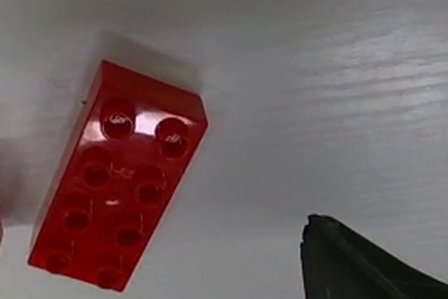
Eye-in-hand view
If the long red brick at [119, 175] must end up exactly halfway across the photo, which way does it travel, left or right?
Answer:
right
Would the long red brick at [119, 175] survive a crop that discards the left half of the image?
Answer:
no
